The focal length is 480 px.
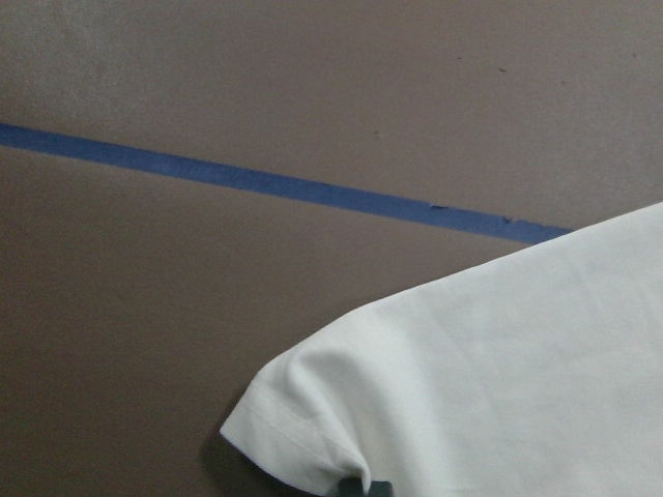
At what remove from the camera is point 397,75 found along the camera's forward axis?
22.4 centimetres

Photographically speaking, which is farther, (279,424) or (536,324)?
(536,324)

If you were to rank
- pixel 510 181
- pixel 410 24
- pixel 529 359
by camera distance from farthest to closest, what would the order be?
1. pixel 410 24
2. pixel 510 181
3. pixel 529 359

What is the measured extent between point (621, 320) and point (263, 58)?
0.621ft

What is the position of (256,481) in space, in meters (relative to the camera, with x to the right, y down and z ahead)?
(-0.026, 0.079, 0.164)

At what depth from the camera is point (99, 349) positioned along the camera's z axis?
177 mm

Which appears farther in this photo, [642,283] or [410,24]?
[410,24]

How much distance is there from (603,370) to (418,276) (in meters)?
0.077

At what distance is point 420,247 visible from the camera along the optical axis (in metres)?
0.196

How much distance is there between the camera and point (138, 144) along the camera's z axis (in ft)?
0.677

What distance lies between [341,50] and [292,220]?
9.0 cm

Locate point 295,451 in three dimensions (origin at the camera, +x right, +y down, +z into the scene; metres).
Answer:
(-0.012, 0.067, 0.162)

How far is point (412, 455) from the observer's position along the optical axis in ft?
0.549

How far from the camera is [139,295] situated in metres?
0.185

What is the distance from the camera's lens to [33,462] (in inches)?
6.45

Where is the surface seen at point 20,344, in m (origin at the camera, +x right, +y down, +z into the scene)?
(-0.115, 0.034, 0.177)

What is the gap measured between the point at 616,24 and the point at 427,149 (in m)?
0.125

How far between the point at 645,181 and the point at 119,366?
0.751 feet

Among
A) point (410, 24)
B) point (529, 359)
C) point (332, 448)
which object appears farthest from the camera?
point (410, 24)

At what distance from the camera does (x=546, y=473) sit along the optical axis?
6.59 inches

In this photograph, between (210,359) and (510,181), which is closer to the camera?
(210,359)

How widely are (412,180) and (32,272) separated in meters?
0.156

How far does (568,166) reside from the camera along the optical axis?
211 mm
